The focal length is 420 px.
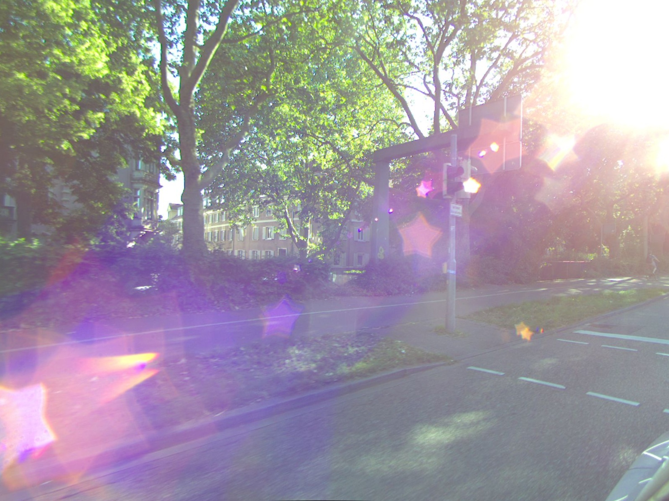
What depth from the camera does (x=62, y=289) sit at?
837 centimetres

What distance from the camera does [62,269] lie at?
7.21 m

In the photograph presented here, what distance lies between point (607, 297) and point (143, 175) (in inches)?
1206

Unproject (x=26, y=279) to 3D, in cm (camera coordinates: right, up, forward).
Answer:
(-523, -47, 690)

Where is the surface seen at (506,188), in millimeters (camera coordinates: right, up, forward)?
(8614, 3001, 21081)

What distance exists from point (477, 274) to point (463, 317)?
7.98m

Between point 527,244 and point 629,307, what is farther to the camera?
point 527,244

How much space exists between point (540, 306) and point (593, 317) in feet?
3.69

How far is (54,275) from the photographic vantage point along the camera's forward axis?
23.7ft

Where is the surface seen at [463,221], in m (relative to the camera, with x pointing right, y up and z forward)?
(5.31, 1.13, 17.21)

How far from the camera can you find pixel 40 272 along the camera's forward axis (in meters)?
7.08

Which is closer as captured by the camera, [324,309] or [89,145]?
[324,309]

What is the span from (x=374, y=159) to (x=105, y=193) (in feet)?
45.6

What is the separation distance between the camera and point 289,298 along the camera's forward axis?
34.9ft

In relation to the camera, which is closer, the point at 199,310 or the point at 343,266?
the point at 199,310

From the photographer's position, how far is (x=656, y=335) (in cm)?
801

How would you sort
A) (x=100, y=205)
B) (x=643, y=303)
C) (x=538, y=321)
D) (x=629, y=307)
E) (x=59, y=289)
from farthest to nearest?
(x=100, y=205), (x=643, y=303), (x=629, y=307), (x=538, y=321), (x=59, y=289)

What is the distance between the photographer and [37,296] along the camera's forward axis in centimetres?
699

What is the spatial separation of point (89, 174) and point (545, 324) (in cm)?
2031

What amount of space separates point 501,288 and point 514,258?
471 cm

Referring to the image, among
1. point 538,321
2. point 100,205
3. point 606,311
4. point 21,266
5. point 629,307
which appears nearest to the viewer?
point 21,266

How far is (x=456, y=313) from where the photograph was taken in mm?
9555

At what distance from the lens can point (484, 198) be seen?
19029 millimetres
